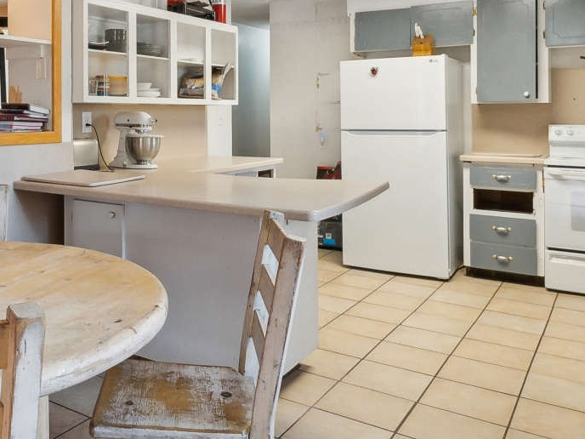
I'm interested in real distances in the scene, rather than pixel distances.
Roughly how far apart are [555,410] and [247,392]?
180cm

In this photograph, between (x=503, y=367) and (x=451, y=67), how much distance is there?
7.69 ft

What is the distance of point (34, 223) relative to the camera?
3.10 metres

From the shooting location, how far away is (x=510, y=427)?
2932 millimetres

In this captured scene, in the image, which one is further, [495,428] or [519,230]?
[519,230]

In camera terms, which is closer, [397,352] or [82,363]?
[82,363]

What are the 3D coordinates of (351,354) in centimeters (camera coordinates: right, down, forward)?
(23, 65, 350)

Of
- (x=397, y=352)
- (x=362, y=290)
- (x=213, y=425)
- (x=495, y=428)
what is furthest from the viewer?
(x=362, y=290)

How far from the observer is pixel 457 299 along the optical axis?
4.66m

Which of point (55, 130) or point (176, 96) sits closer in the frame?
point (55, 130)

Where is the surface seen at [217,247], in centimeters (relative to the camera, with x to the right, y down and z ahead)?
(-35, 12, 275)

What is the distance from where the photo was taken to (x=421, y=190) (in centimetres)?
499

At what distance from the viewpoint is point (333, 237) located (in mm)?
5872

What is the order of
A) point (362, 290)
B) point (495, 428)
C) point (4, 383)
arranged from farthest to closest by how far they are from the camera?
point (362, 290), point (495, 428), point (4, 383)

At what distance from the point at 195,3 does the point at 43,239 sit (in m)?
2.04

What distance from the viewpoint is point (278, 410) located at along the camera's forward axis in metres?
2.87

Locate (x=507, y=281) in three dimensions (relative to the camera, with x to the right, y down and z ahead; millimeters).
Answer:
(1418, 380, 5241)

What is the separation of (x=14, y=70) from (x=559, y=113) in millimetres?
4075

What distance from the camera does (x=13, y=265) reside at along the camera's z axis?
1688 mm

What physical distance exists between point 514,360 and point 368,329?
69cm

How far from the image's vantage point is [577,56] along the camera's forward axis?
520 centimetres

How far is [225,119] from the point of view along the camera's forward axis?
4.81 metres

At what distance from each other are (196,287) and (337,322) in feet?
4.46
